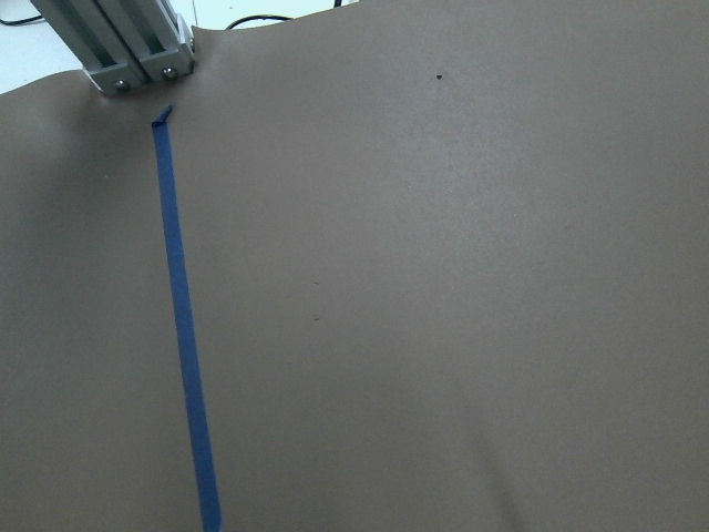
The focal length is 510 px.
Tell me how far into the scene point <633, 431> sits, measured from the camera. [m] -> I'd estimate 0.254 metres.
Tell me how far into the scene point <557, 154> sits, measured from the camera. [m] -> I'd estimate 0.308 metres.
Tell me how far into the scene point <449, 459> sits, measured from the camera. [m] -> I'd estimate 0.257 metres.
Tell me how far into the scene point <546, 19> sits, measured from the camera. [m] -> I'd estimate 0.342 metres.
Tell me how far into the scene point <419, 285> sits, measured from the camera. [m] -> I'd estimate 0.289 metres.
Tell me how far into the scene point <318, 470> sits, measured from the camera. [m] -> I'd estimate 0.261 metres.
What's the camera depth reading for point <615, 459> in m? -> Its depth is about 0.251 metres.
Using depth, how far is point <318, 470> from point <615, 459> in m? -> About 0.147 metres, straight-line.
